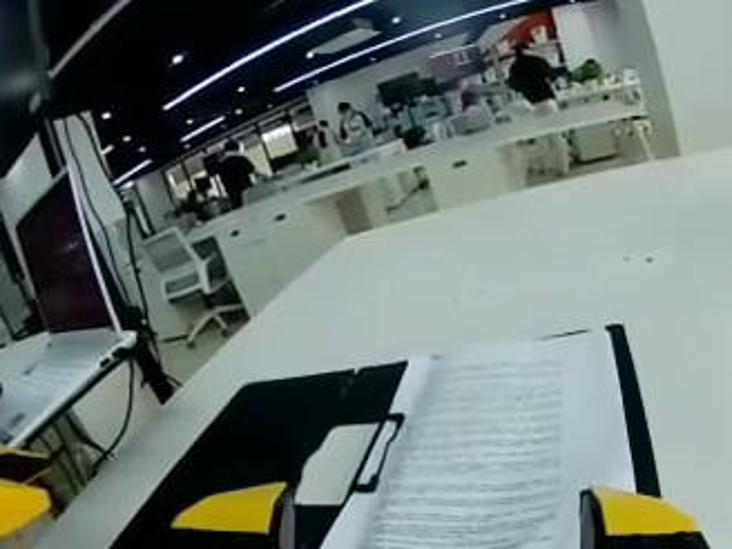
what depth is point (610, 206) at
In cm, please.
77.4
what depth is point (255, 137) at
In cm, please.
588.7
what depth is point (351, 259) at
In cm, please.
105.7
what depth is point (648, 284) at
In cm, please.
47.2
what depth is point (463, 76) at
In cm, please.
495.8
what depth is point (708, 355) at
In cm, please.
32.1
